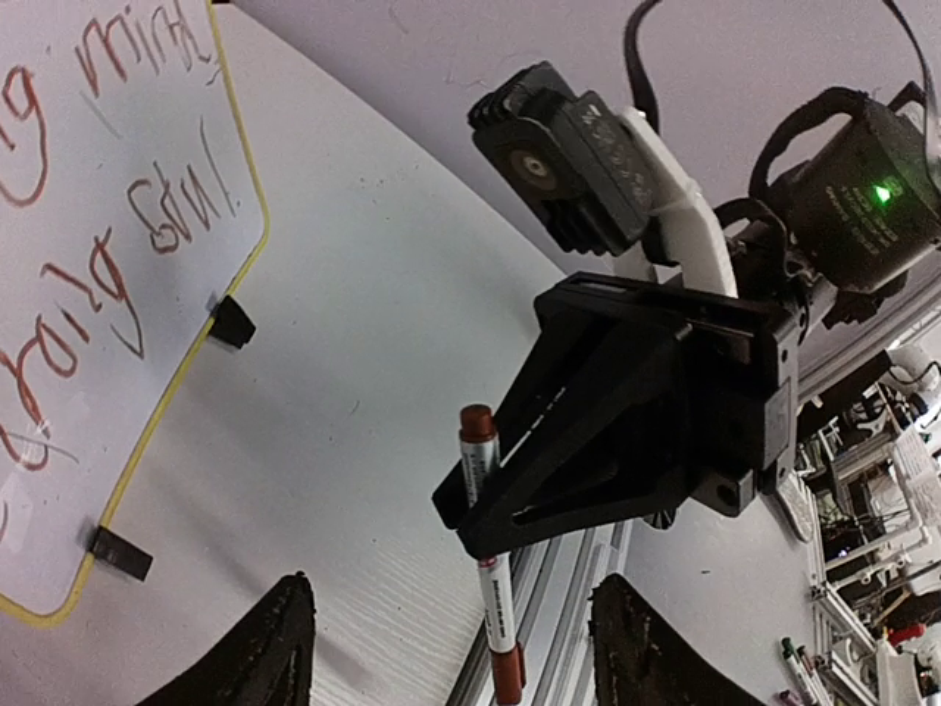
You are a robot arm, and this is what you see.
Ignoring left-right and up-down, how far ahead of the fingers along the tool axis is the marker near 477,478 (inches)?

1.8 in

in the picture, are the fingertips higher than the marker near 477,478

no

